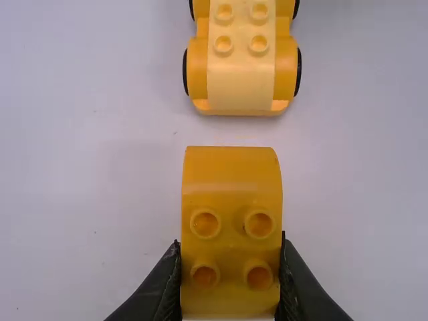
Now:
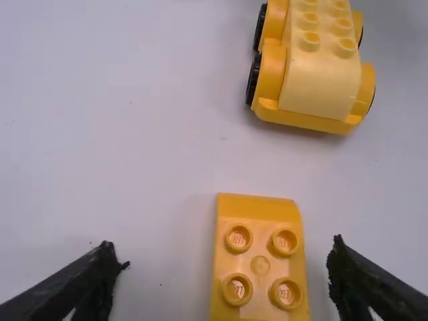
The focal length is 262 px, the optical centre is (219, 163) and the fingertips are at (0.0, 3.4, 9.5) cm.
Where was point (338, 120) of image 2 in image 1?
[265, 110]
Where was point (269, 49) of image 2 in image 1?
[192, 46]
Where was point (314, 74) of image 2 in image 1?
[231, 78]
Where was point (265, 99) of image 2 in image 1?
[197, 100]
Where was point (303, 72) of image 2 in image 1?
[220, 78]
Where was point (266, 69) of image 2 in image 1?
[192, 70]
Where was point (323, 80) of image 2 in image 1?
[240, 82]
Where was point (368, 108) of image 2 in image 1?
[296, 88]
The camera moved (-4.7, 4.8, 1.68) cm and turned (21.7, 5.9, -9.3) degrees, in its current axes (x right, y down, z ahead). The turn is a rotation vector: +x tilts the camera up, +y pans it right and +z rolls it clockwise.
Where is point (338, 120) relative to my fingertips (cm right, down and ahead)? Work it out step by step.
In image 1: (265, 110)
Lens distortion: small
Without the rotation = (265, 110) rotated by (-21.7, -5.9, 9.3) degrees = (237, 216)
Shift in x = 237 - 338 = -101 px
Pixels from centre = 237 - 219 = 18 px
Depth = (focal length × move right - pixels from centre × move ahead) / shift = (262 × (-4.7) - 18 × 1.68) / (-101) = (-1231.4 - 30.24) / (-101) = -1261.64 / (-101) = 12.5 cm
Right of the camera = (x - centre x) × depth / focal length = (338 - 219) × 12.5 / 262 = 5.7 cm
Down from the camera = (y - centre y) × depth / focal length = (120 - 163) × 12.5 / 262 = -2.1 cm
From the fingertips = (right, down, depth) - fingertips = (5.7, -2.1, 12.5) - (0.0, 3.4, 9.5) = (5.7, -5.5, 3.0) cm
Between the fingers? no
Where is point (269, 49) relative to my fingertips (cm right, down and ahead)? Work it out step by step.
In image 1: (192, 46)
Lens distortion: small
Without the rotation = (192, 46) rotated by (-21.7, -5.9, 9.3) degrees = (178, 147)
Shift in y = 147 - 49 = 98 px
Pixels from centre = 147 - 163 = -16 px
Depth = (focal length × move down - pixels from centre × move ahead) / shift = (262 × 4.8 - (-16) × 1.68) / 98 = (1257.6 - (-26.88)) / 98 = 1284.48 / 98 = 13.1 cm
Right of the camera = (x - centre x) × depth / focal length = (269 - 219) × 13.1 / 262 = 2.5 cm
Down from the camera = (y - centre y) × depth / focal length = (49 - 163) × 13.1 / 262 = -5.7 cm
From the fingertips = (right, down, depth) - fingertips = (2.5, -5.7, 13.1) - (0.0, 3.4, 9.5) = (2.5, -9.1, 3.6) cm
Between the fingers? no
